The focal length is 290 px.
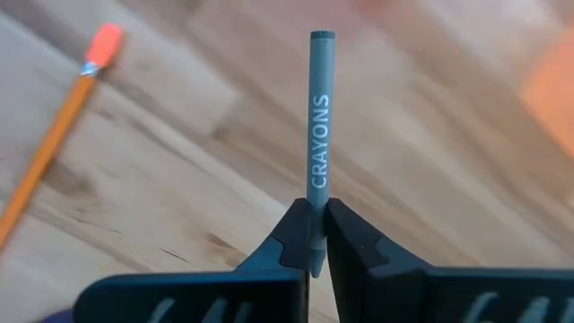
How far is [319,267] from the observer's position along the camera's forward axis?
0.097 metres

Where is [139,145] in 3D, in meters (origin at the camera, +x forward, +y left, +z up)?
(0.179, 0.095, 0.011)

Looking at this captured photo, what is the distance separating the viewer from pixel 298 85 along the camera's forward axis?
18.9 cm

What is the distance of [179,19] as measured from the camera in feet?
0.562

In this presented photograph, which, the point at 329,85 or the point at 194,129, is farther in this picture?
the point at 194,129

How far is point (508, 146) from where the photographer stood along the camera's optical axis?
224 millimetres

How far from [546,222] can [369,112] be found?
0.614 ft

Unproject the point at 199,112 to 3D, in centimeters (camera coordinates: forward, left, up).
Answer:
(18.2, 5.8, 3.2)

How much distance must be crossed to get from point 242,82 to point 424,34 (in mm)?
128

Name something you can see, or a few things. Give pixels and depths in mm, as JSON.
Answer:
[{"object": "grey crayon", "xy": [319, 135], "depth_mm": 91}]

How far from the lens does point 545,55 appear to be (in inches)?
8.53

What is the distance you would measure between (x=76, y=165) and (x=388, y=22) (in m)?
0.217

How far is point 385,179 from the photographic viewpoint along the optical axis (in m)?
0.211

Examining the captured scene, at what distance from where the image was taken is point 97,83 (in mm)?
169

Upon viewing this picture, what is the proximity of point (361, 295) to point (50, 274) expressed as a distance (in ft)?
0.697

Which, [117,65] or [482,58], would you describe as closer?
[117,65]

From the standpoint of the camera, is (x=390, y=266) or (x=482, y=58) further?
(x=482, y=58)

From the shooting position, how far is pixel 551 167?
23.5 cm
